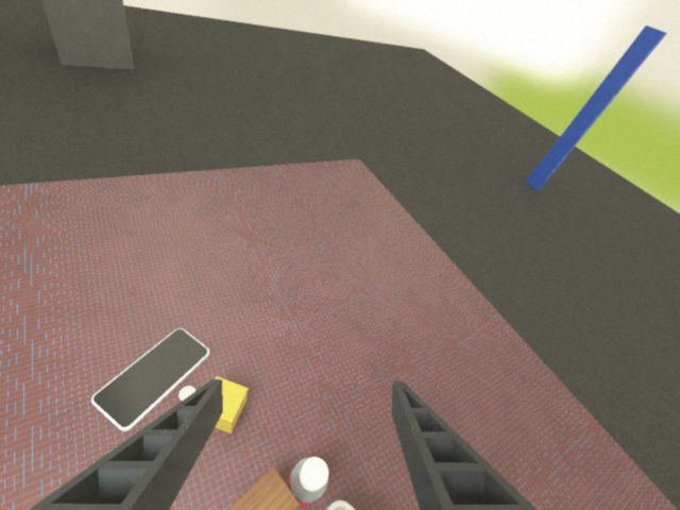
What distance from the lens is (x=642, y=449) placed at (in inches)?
53.96

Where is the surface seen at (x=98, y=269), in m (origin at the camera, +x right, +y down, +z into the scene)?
(-0.422, 0.025, 0.585)

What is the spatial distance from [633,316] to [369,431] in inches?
87.86

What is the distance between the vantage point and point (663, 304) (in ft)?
7.01

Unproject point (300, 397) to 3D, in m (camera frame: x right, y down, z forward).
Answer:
(-0.062, 0.223, 0.523)

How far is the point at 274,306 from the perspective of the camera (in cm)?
62.4

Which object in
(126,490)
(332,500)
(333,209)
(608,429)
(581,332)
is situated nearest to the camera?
(126,490)

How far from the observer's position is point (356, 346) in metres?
0.61

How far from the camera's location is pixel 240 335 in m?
0.57

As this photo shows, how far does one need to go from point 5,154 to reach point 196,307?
176.8 cm

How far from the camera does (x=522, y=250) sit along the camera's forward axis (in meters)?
2.15

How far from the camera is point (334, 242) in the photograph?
2.574 ft

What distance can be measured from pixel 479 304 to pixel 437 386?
255 millimetres

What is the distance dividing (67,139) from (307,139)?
139.1 cm

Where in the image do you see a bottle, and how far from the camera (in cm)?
(308, 480), 36.7 cm

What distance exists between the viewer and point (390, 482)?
0.47 m

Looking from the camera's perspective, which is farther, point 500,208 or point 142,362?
point 500,208

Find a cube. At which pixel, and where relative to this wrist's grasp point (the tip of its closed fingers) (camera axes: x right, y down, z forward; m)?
[232,405], offset (-0.128, 0.132, 0.285)

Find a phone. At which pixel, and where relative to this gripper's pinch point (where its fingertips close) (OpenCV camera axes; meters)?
(150,379), offset (-0.256, 0.110, 0.317)

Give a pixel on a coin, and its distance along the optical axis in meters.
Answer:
[186,392], 0.485 meters

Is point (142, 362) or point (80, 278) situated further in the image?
point (80, 278)
